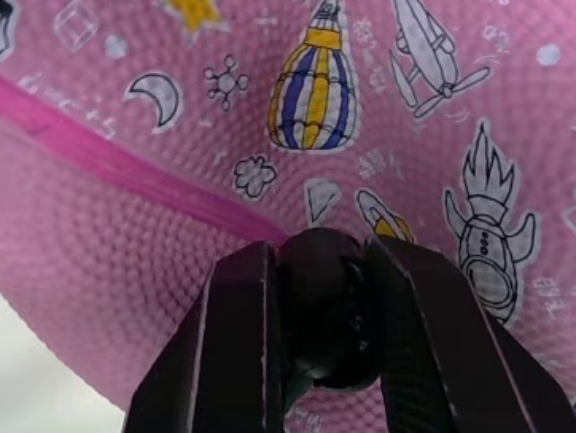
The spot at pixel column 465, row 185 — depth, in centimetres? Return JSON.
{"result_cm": 9.2}
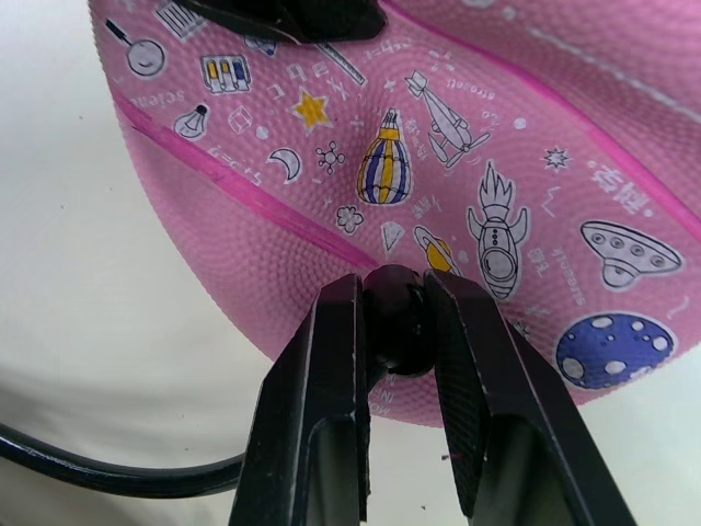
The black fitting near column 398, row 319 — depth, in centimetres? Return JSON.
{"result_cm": 8.7}
